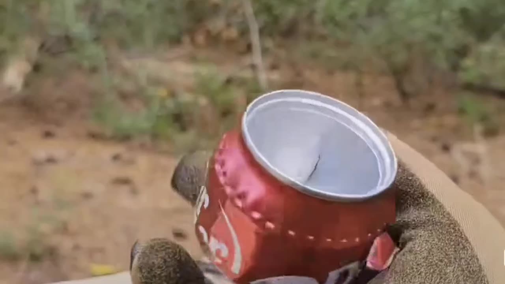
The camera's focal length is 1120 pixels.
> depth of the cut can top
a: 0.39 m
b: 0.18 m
a
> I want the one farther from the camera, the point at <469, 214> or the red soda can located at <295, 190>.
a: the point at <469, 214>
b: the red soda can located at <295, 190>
a
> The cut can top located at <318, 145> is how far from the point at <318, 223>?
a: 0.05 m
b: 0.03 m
a
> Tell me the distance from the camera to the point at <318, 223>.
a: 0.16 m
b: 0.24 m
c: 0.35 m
c
